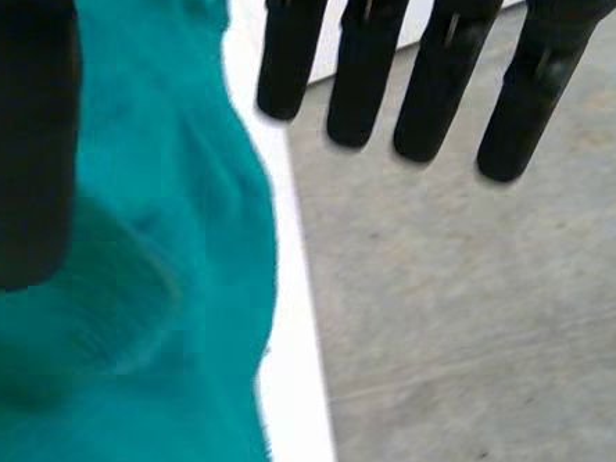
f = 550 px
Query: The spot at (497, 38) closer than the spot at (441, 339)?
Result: no
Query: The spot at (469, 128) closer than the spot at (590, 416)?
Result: no
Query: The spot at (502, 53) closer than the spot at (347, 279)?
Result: no
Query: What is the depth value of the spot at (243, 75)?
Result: 79.2 centimeters
